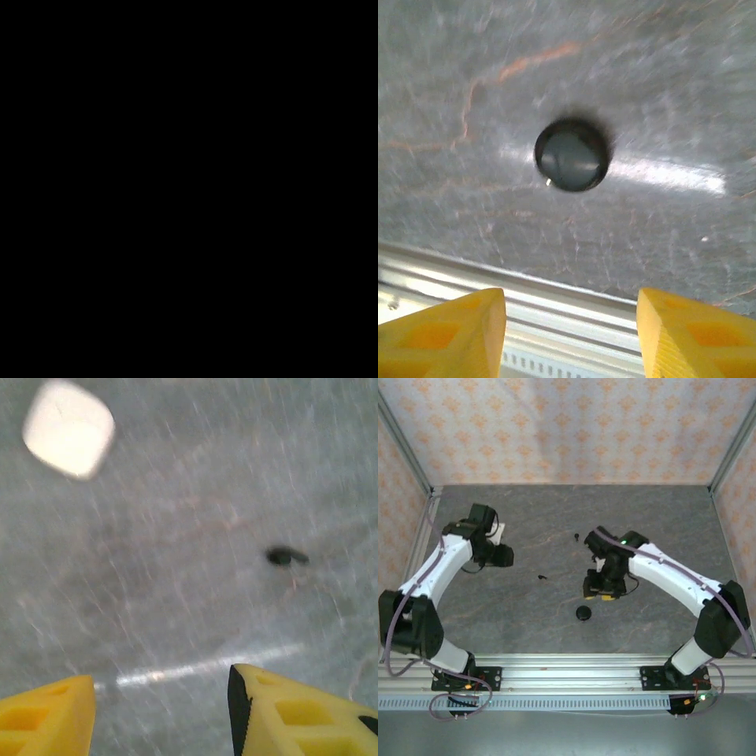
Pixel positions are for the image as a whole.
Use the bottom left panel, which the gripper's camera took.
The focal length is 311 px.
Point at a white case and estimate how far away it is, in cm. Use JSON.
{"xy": [69, 427], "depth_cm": 17.2}
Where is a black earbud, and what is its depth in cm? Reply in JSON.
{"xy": [287, 557], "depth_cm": 22.2}
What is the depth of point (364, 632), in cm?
24.5
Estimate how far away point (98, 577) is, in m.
0.207
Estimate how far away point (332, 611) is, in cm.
23.7
